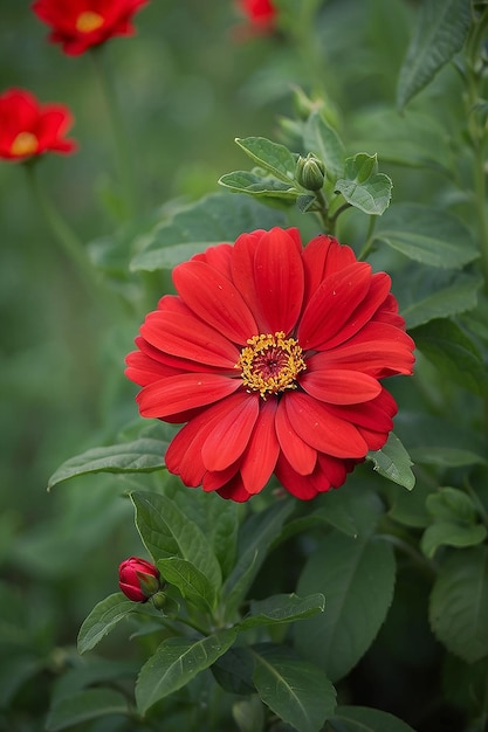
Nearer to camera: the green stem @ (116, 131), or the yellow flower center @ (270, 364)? the yellow flower center
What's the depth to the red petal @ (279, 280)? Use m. about 0.36 m
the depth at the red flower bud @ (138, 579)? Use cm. about 36 cm
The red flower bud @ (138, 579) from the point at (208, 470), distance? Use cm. about 4 cm
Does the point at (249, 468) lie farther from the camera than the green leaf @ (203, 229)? no
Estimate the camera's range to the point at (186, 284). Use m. about 0.36 m
